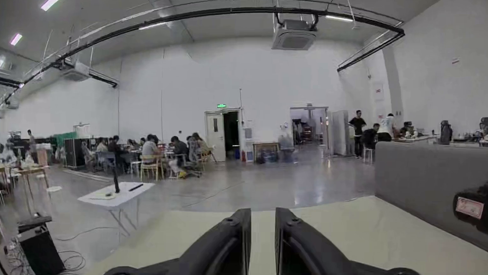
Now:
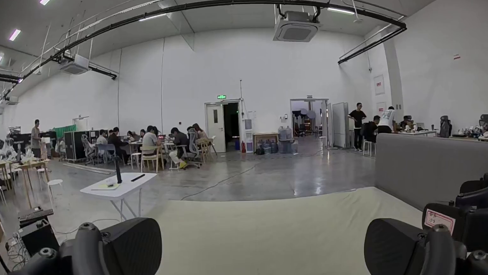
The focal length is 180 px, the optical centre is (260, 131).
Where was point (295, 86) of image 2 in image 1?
[294, 95]
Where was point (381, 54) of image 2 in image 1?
[380, 60]
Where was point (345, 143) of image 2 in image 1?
[346, 151]
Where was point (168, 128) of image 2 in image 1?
[168, 137]
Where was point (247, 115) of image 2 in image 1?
[247, 123]
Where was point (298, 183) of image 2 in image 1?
[299, 192]
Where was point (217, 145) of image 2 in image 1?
[217, 154]
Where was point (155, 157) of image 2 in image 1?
[155, 166]
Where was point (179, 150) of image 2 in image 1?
[179, 159]
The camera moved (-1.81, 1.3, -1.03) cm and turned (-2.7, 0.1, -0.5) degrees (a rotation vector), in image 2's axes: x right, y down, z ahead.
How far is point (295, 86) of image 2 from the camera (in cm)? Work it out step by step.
Same point in image 1: (294, 95)
Lens distortion: small
Corrected for the turn = (294, 95) rotated by (2.7, -0.1, 0.5) degrees = (294, 86)
Parallax in x = 294 - 295 = -1 px, too small to triangulate
Depth by eye ≈ 742.0 cm
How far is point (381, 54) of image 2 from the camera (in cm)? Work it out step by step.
Same point in image 1: (380, 60)
Lens distortion: too large to triangulate
Depth by eye ≈ 653.8 cm
